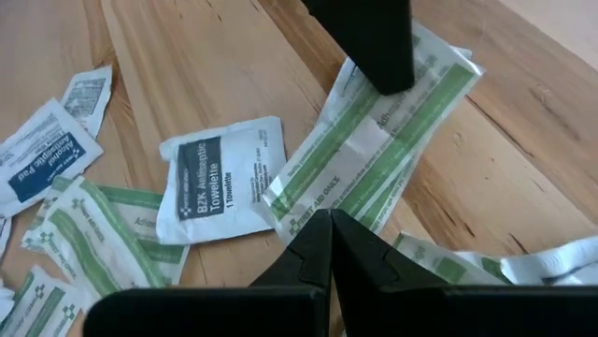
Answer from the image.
Query: From the white towelette packet at x=224, y=178, how far is the spot at x=29, y=303? (Unit: centimetres) A rough figure will do.
Result: 10
Query: Does the spot at x=137, y=76 appear closer to the camera than the white towelette packet at x=224, y=178 in this picture? Write 1 for yes and 0 for no.
Result: 0
Query: between the spot at x=47, y=240 and the spot at x=81, y=67 which is further from camera
Result: spot at x=81, y=67
Query: Which one is less deep in the scene, the spot at x=158, y=266 or the spot at x=507, y=252?
Result: spot at x=507, y=252
